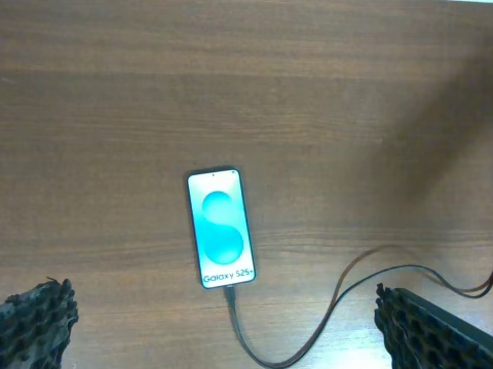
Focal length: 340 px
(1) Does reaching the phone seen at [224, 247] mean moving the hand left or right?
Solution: left
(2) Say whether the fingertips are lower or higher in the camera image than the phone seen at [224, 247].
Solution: lower
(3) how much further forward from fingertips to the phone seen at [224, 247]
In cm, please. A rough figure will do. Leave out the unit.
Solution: 30
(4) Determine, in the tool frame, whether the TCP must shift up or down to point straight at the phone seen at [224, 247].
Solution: down
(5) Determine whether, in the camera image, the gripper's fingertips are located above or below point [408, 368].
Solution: above
